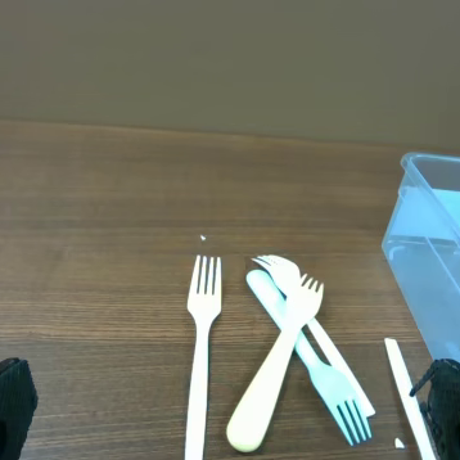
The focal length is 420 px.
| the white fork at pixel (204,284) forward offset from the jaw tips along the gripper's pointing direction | 227 millimetres |
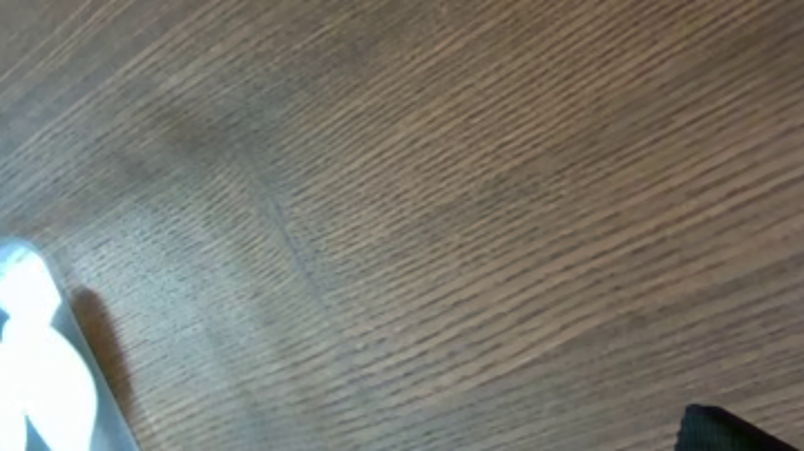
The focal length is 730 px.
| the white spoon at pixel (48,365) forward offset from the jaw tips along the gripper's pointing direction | 139 millimetres |
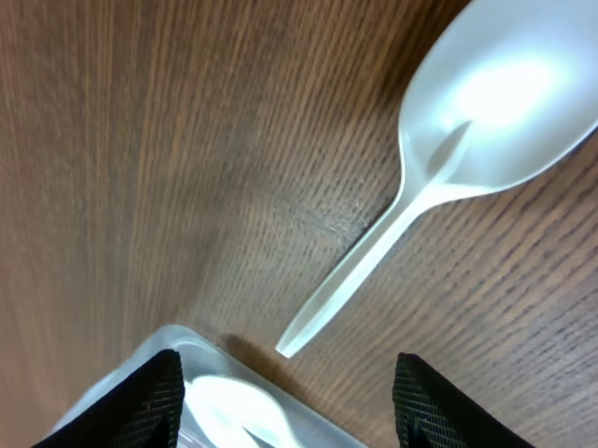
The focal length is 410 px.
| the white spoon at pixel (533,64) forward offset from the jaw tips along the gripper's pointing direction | 22 millimetres |
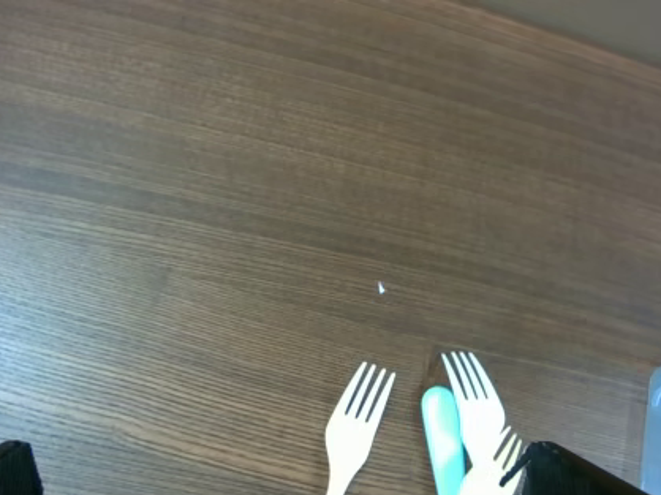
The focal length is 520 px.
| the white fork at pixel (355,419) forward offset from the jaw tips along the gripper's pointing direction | 156 millimetres |
